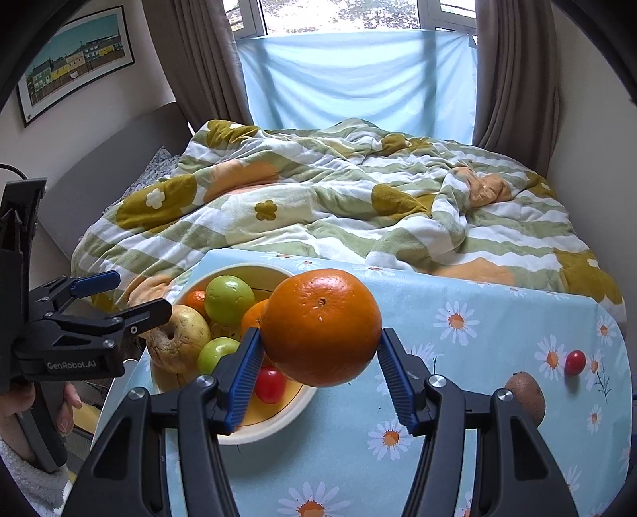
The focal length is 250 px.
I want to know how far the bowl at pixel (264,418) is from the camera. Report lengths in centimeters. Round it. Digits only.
19
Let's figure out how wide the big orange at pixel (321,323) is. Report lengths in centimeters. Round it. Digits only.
5
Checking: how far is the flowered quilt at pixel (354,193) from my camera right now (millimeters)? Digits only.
645
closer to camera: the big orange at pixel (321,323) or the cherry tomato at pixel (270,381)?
big orange
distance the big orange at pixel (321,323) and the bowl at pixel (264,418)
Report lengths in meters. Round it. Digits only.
0.16
